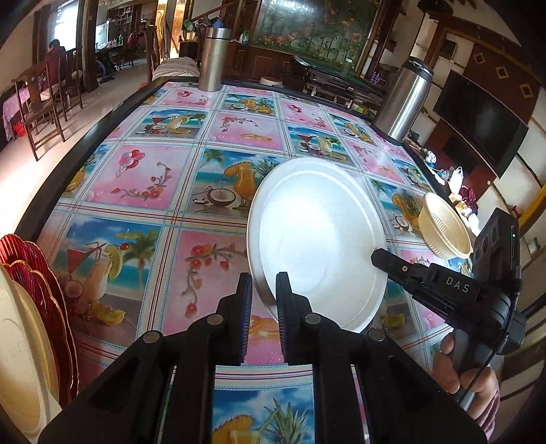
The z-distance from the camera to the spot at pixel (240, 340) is 7.1 cm.
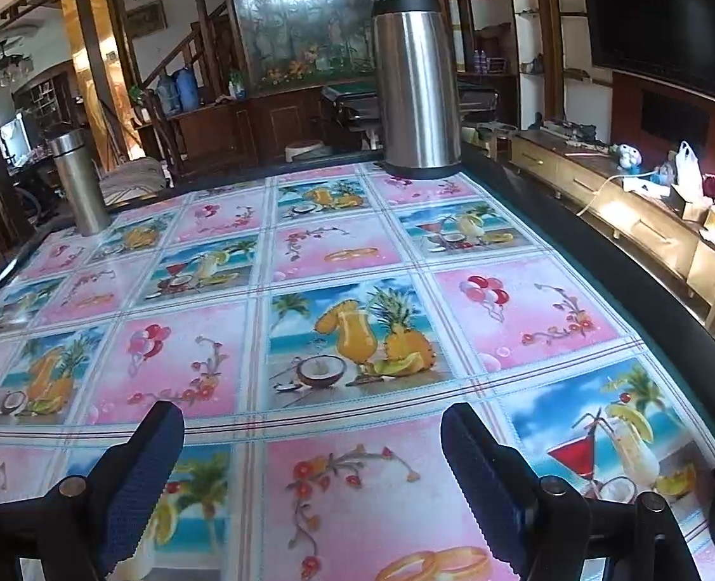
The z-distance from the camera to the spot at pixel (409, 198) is 51.8 cm.
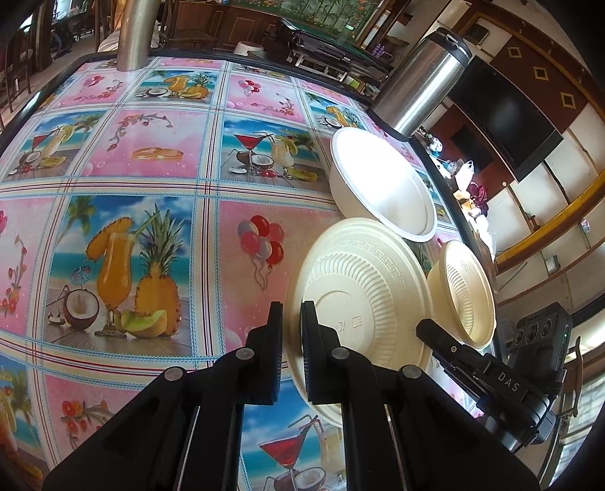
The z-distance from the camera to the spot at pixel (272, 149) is 25.3 cm.
